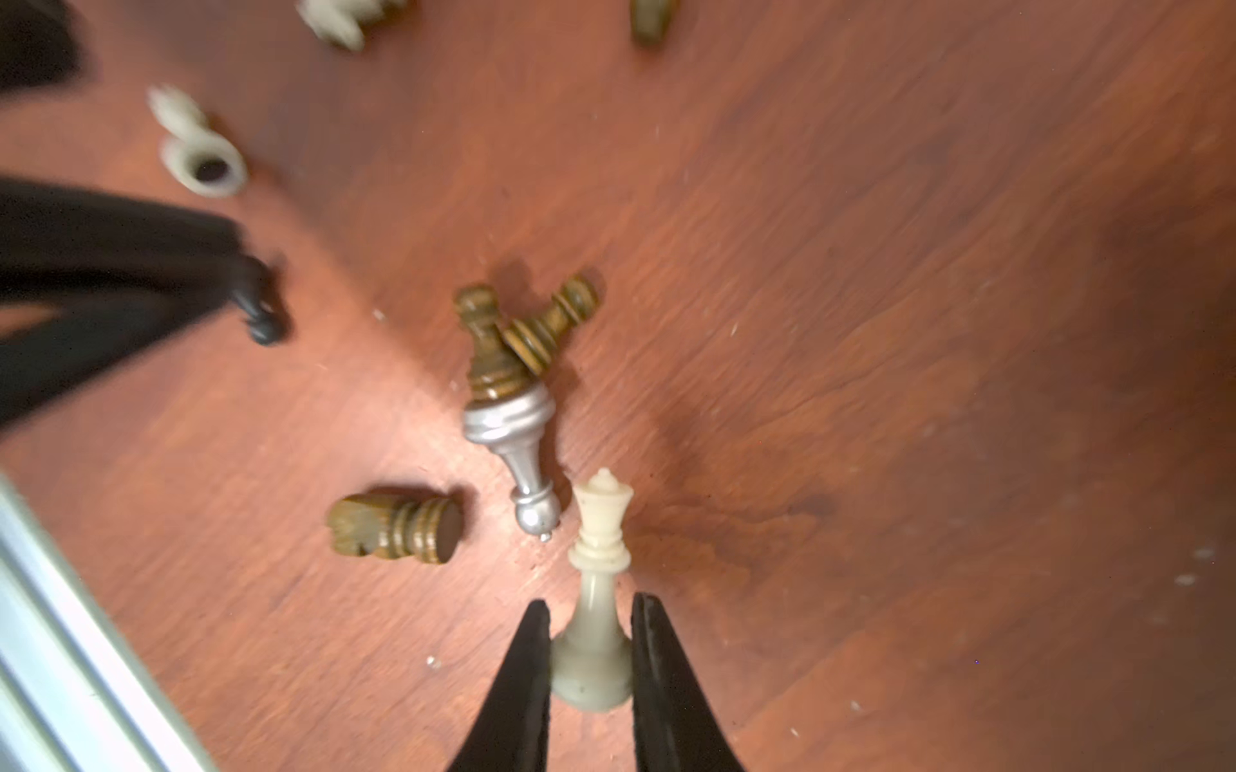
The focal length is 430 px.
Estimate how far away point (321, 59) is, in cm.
13.0
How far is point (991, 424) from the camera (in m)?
0.119
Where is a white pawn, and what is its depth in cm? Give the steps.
Position in the image: (199, 156)
Endpoints: (165, 166), (209, 127)
Size in the image = sqrt((209 - 165)**2 + (166 - 127)**2) = 59 px
Actual size ~ 1.7 cm
Depth = focal length * actual size / size in the image = 430 * 1.7 / 59 = 12.4 cm
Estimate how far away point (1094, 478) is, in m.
0.117
